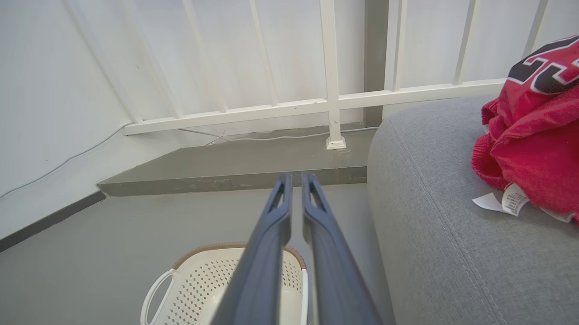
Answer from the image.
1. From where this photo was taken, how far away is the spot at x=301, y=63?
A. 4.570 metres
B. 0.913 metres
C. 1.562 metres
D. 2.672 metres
B
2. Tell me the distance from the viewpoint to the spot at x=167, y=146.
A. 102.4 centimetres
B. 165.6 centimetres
A
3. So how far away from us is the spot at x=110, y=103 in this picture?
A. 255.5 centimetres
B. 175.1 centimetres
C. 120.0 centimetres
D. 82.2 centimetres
D
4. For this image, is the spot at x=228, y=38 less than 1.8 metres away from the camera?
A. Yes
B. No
A
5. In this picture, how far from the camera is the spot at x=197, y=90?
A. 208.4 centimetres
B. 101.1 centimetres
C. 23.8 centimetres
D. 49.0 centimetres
B
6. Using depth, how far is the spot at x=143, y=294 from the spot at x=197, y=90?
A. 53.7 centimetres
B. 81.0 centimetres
B
